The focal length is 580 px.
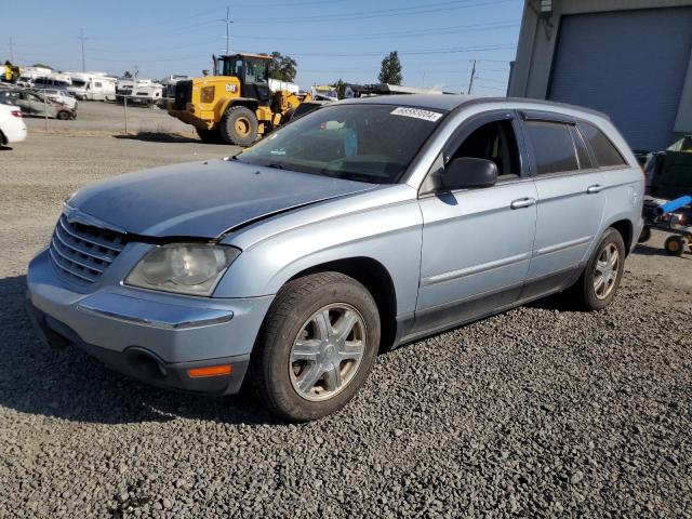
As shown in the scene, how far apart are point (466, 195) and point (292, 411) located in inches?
64.5

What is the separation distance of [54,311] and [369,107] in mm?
2415

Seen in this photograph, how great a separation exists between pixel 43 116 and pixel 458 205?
31381 mm

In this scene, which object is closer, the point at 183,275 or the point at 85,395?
the point at 183,275

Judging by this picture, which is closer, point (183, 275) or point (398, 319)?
point (183, 275)

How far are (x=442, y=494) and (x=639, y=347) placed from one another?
251 centimetres

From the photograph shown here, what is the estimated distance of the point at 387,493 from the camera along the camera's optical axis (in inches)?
96.8

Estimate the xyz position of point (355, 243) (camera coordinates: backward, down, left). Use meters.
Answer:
(-2.91, -0.08, -0.05)

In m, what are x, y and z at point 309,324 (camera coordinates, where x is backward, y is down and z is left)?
(-2.86, 0.32, 0.18)

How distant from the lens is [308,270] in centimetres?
285

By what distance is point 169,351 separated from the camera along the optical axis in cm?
248

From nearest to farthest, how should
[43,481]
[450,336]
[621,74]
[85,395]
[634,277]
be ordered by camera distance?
[43,481]
[85,395]
[450,336]
[634,277]
[621,74]

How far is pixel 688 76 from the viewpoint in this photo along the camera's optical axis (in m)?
14.2

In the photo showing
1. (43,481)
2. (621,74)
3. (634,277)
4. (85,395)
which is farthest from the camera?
(621,74)

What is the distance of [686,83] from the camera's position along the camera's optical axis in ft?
46.9

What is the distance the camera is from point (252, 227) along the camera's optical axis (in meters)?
2.63

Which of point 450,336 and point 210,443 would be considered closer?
point 210,443

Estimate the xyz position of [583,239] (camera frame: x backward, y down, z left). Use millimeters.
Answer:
(-4473, -154, -1833)

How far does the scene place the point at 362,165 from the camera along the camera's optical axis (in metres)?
3.48

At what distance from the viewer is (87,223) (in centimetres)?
289

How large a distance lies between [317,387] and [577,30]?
16.8 m

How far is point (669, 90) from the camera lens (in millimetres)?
14812

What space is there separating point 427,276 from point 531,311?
1961 mm
